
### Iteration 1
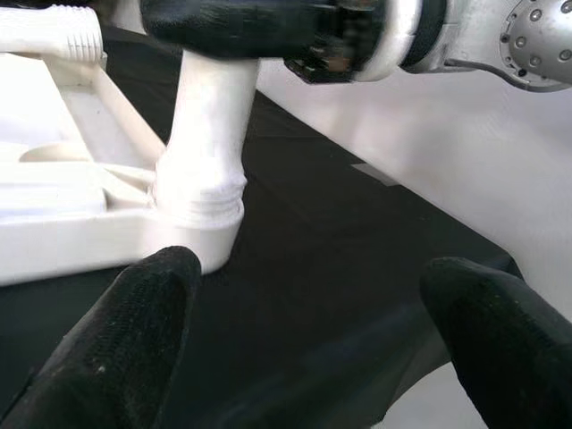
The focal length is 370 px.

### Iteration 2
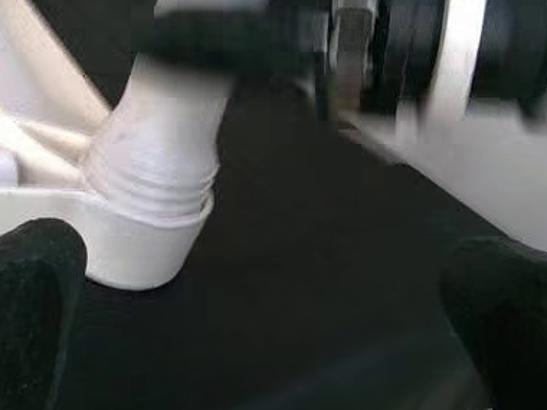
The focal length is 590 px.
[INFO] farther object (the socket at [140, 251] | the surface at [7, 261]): The socket at [140, 251]
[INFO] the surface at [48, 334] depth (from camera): 0.077 m
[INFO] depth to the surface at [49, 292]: 0.079 m
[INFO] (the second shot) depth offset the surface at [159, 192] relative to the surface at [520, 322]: 0.160 m
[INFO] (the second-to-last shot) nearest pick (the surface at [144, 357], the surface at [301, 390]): The surface at [144, 357]
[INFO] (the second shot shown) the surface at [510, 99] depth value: 0.180 m
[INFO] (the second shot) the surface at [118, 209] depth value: 0.244 m
